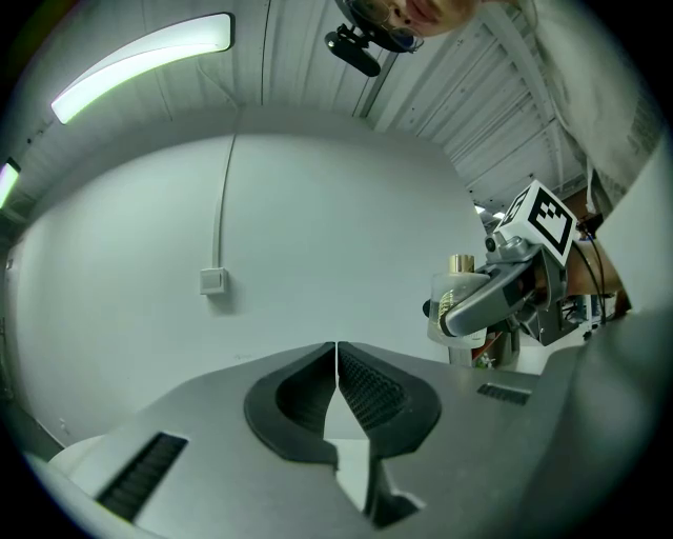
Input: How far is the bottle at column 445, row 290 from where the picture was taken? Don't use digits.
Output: Five inches.
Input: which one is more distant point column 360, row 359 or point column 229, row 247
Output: Point column 229, row 247.
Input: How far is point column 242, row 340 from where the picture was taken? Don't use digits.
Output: Nineteen inches.
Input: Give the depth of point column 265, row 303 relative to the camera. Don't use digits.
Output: Twenty-one inches.
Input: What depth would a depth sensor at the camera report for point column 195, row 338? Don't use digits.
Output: Seventeen inches.
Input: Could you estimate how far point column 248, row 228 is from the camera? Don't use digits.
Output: Twenty-three inches.
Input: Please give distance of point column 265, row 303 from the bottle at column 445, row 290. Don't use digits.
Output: Twenty-two inches.
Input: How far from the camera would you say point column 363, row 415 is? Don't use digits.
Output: Three inches.
